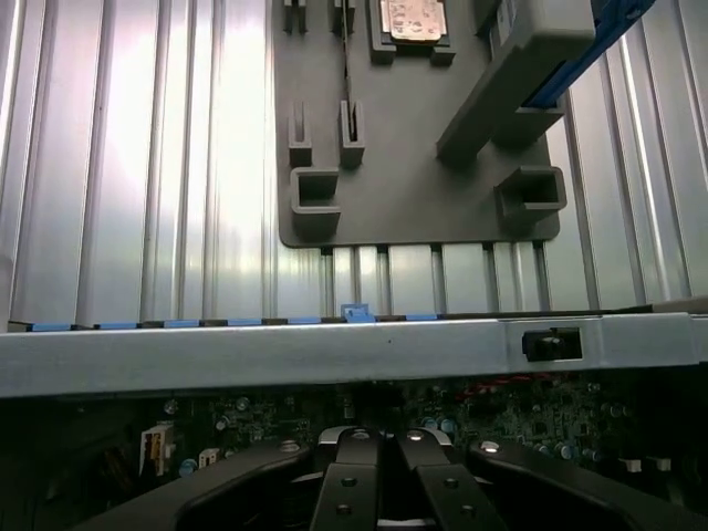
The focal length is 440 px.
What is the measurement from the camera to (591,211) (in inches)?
13.40

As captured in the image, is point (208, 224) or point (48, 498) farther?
point (208, 224)

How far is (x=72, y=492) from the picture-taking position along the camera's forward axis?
0.593 feet

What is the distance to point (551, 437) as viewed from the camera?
0.918 ft

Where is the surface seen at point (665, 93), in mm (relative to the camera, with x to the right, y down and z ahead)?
(270, -154, 372)

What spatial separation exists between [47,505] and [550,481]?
0.586 feet

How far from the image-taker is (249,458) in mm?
98

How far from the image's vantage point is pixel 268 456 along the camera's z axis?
10.0 centimetres

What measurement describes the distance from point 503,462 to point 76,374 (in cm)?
11.2

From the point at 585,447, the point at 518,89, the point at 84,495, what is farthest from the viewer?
the point at 585,447

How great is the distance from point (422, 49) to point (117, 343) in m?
0.318

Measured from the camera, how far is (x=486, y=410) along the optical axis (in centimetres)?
27.8

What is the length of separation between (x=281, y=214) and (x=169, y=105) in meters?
0.120

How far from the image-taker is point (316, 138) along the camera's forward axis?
322mm

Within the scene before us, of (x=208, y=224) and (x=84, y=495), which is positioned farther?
(x=208, y=224)

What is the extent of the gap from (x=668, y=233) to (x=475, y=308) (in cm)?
17.6

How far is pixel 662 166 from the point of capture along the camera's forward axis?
0.356 meters

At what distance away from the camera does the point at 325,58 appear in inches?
13.30

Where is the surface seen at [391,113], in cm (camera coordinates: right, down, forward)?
(2.9, -12.1, 33.3)

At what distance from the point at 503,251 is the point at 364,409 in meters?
0.157

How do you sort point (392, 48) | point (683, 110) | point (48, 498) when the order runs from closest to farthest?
point (48, 498)
point (392, 48)
point (683, 110)

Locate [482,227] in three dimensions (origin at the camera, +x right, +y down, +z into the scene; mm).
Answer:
(96, -32, 323)

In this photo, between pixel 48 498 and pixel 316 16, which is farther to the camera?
pixel 316 16
